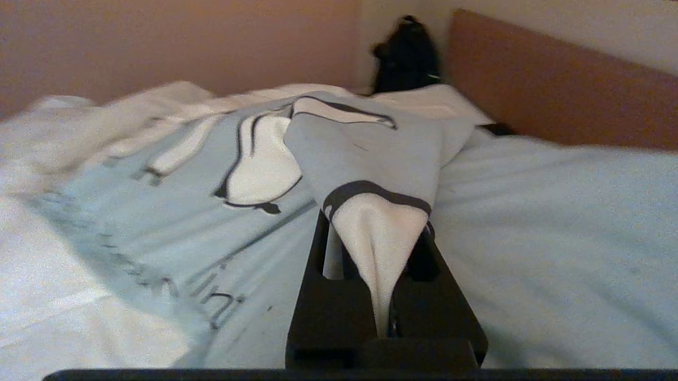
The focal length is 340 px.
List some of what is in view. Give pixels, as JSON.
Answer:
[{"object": "wooden headboard", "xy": [556, 90]}]

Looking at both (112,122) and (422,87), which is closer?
(112,122)

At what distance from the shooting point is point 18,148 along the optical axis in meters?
1.14

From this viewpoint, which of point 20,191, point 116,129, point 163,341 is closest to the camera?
point 163,341

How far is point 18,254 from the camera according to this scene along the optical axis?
0.83m

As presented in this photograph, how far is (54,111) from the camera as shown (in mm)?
1452

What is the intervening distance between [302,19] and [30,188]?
1526 millimetres

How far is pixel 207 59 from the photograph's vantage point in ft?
6.57

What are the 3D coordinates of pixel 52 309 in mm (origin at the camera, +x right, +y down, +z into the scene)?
(-686, 280, 816)

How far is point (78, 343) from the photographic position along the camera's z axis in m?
0.76

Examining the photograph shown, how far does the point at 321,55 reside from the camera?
6.829 ft

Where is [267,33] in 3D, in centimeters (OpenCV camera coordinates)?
(-41.4, -91.6, 196.9)

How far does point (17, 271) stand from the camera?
31.93 inches

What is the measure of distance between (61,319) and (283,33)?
172.7 centimetres

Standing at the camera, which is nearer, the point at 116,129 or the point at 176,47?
the point at 116,129

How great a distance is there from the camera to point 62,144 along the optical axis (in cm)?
116.4

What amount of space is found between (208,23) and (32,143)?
1107mm

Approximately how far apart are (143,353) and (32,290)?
34.2 centimetres
